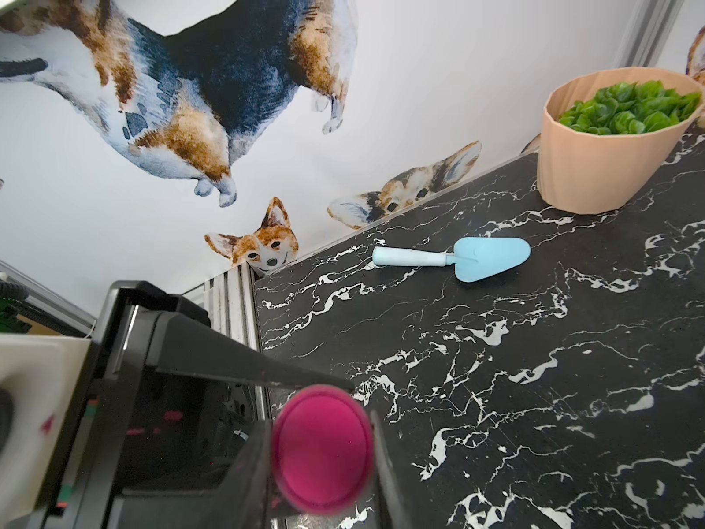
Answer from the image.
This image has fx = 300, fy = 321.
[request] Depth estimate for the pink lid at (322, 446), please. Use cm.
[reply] Approximately 9.0 centimetres.
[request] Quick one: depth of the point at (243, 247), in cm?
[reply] The depth is 50.8 centimetres.
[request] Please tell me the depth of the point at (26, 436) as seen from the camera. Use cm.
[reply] 7.6 centimetres from the camera.
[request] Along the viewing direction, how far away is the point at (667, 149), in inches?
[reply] 13.3 inches or so.
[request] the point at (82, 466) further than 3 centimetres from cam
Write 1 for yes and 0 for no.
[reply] 1
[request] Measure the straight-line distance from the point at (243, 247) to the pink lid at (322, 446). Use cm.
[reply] The distance is about 46.4 centimetres.
